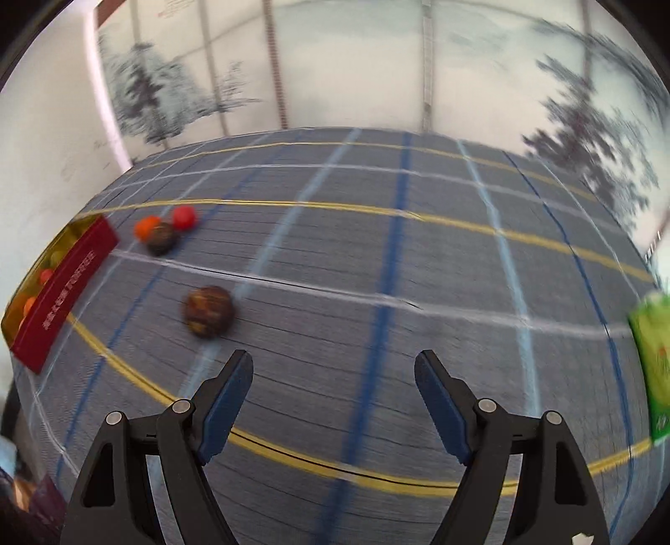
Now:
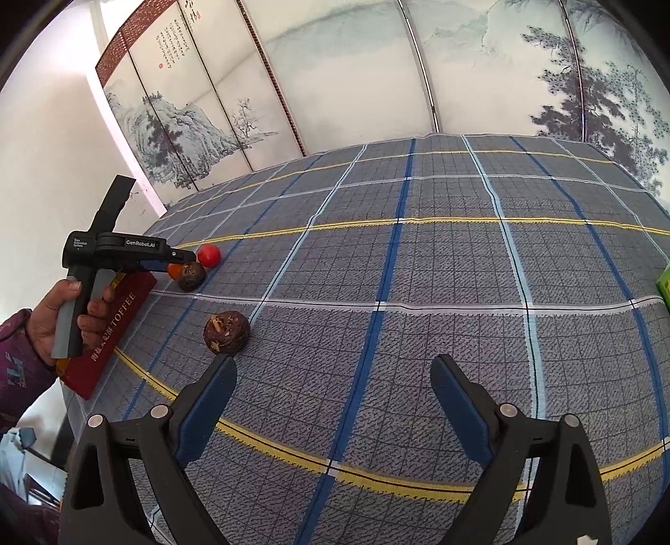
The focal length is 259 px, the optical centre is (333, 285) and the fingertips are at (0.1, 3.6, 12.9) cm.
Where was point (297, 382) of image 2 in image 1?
[296, 376]
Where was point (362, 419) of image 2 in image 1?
[375, 419]
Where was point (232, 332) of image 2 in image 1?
[218, 312]
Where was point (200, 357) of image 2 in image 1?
[173, 337]
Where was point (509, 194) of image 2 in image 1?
[504, 208]
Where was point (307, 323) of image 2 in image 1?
[304, 309]
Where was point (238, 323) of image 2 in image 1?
[225, 302]
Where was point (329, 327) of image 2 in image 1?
[330, 317]
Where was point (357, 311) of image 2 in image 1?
[360, 302]
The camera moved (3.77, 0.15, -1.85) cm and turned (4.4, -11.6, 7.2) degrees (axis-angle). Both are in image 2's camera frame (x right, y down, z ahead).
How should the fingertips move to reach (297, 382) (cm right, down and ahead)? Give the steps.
In image 1: (296, 376)
Lens distortion: small
Corrected for the turn = (296, 376) rotated by (-4.4, 11.6, -7.2) degrees = (362, 399)
Disparity in x = 362 - 297 = 65 px
Pixels from centre = 362 - 333 = 29 px
Depth = (focal length · move right - pixels from centre · move ahead) / disparity = (259 · 3.77 - 29 · (-1.85)) / 65 = (976.43 - (-53.65)) / 65 = 1030.08 / 65 = 15.8 cm
Right of the camera ≈ -2.4 cm
Down from the camera ≈ 6.3 cm
Offset = (right, down, depth) - fingertips = (-2.4, 6.3, 15.8) - (0.1, 3.6, 12.9) = (-2.5, 2.7, 2.9) cm
Would the fingertips close on that exact spot? no
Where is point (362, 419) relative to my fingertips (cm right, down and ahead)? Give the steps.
In image 1: (375, 419)
Lens distortion: significant, but it mostly cancels in the depth
Corrected for the turn = (375, 419) rotated by (-4.4, 11.6, -7.2) degrees = (455, 445)
Disparity in x = 455 - 362 = 93 px
Pixels from centre = 455 - 333 = 122 px
Depth = (focal length · move right - pixels from centre · move ahead) / disparity = (259 · 3.77 - 122 · (-1.85)) / 93 = (976.43 - (-225.7)) / 93 = 1202.13 / 93 = 12.9 cm
Right of the camera ≈ 1.6 cm
Down from the camera ≈ 7.4 cm
Offset = (right, down, depth) - fingertips = (1.6, 7.4, 12.9) - (0.1, 3.6, 12.9) = (1.5, 3.8, 0.0) cm
Would the fingertips close on that exact spot? no
